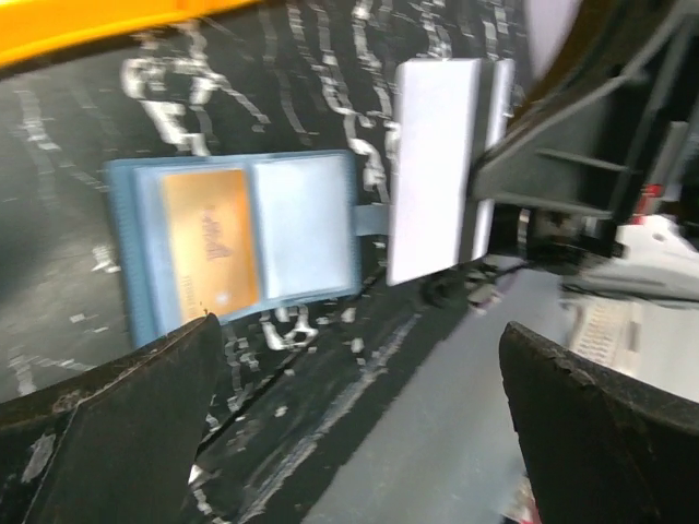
(1) Which object, the point at (320, 207) or the point at (477, 357), has more distance to the camera?
Solution: the point at (477, 357)
(2) Which object, the point at (355, 331) or the point at (149, 128), has more distance to the camera?
Solution: the point at (355, 331)
(3) Which object, the point at (548, 219) or the point at (619, 48), has more distance to the camera?
Solution: the point at (548, 219)
(4) Depth of the point at (59, 493) from the viewer?
Solution: 7cm
(5) I'm wondering how far the point at (320, 207) is from the point at (548, 219).
Solution: 25cm
